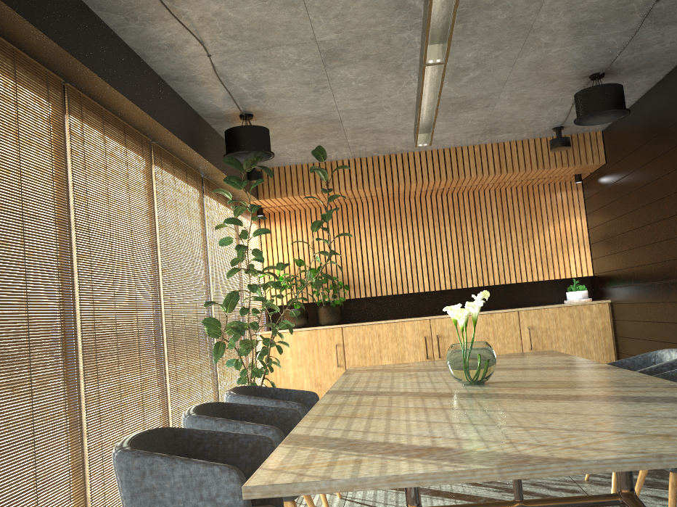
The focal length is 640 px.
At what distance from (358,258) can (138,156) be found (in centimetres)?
488

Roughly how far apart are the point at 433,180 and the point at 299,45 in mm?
3983

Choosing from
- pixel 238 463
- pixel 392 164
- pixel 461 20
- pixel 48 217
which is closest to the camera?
pixel 238 463

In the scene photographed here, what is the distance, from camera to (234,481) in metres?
2.61

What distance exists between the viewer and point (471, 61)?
221 inches

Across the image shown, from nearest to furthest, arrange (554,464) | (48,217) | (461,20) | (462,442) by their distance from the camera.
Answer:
(554,464)
(462,442)
(48,217)
(461,20)

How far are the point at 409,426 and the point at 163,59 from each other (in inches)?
144

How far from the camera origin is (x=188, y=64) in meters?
5.15

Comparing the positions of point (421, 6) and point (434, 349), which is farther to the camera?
point (434, 349)

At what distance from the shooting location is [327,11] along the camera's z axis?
447 cm

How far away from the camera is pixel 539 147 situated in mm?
8483

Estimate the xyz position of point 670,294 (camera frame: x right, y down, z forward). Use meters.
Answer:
(3.53, 0.44, 6.77)

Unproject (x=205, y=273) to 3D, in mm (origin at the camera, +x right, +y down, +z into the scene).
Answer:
(-1412, 217, 6869)

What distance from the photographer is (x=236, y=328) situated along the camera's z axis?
6.40 m

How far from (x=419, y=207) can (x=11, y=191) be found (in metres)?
6.89

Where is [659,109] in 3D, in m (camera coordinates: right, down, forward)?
(3.32, -1.49, 6.61)

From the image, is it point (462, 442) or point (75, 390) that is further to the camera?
point (75, 390)

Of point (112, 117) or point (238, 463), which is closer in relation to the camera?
point (238, 463)

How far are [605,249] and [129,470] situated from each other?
7.61m

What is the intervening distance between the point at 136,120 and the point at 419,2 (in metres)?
2.33

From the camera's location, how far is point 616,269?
27.5ft

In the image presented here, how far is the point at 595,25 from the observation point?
5.08 meters

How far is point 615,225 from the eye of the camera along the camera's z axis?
825cm
